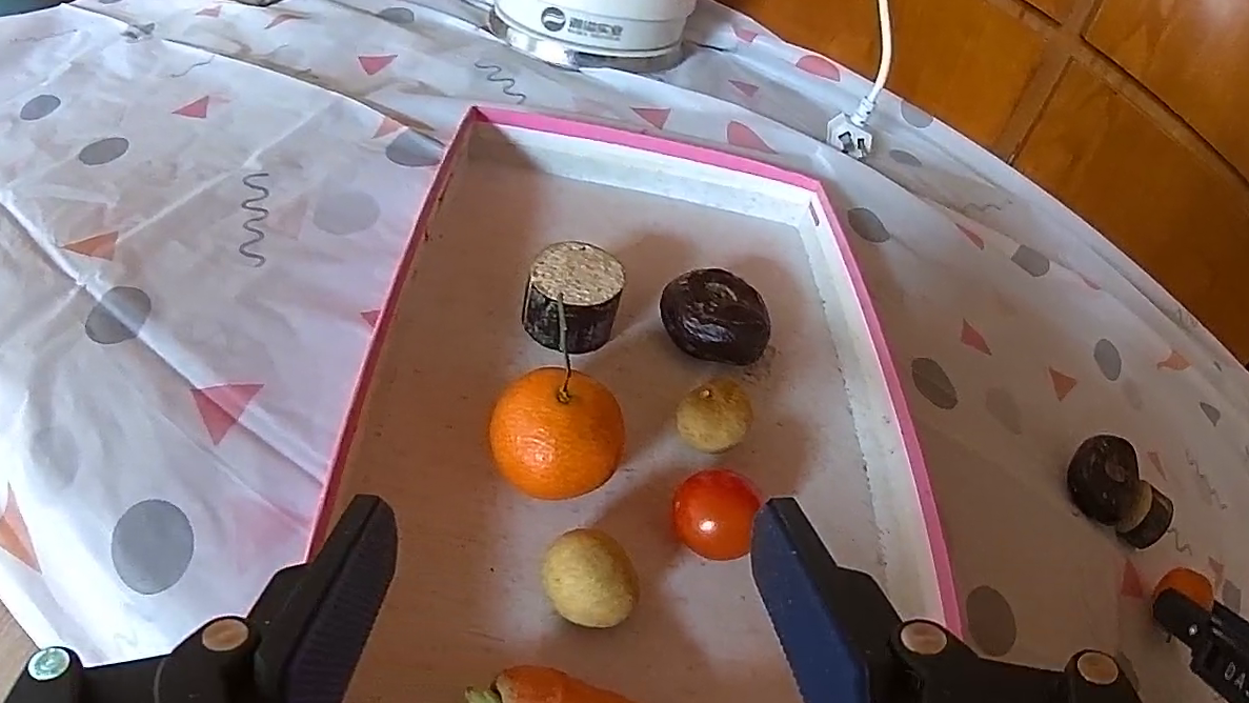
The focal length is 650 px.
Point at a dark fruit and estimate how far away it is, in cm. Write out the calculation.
Position in the image: (714, 318)
Opposite edges: (659, 305), (772, 325)
Size in the image = √((772 − 659)² + (325 − 305)²) = 115 px
Actual size ≈ 4.5 cm
Distance from the camera = focal length × actual size ÷ size in the image = 650 × 4.5 ÷ 115 = 25.4 cm
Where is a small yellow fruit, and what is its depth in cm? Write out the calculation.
Position in the image: (714, 417)
Opposite edges: (687, 445), (741, 390)
Size in the image = √((741 − 687)² + (445 − 390)²) = 77 px
Actual size ≈ 2.6 cm
Distance from the camera = focal length × actual size ÷ size in the image = 650 × 2.6 ÷ 77 = 21.9 cm
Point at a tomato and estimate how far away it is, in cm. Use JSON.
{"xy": [714, 511], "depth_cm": 18.2}
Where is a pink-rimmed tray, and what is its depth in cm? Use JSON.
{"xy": [888, 400], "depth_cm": 22.7}
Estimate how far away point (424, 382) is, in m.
0.220
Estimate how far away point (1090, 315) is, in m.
0.349
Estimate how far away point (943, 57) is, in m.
0.434
